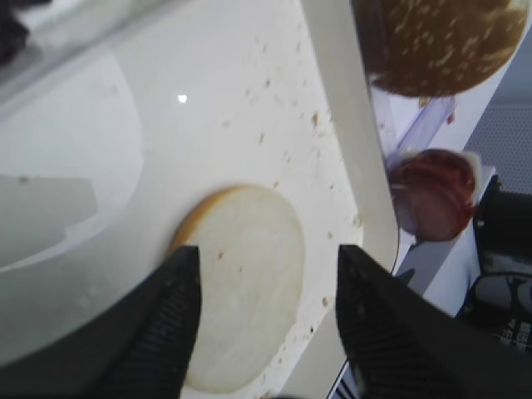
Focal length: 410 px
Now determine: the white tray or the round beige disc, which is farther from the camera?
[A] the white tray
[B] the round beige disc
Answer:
[B]
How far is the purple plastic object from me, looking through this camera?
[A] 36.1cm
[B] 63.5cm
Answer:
[A]
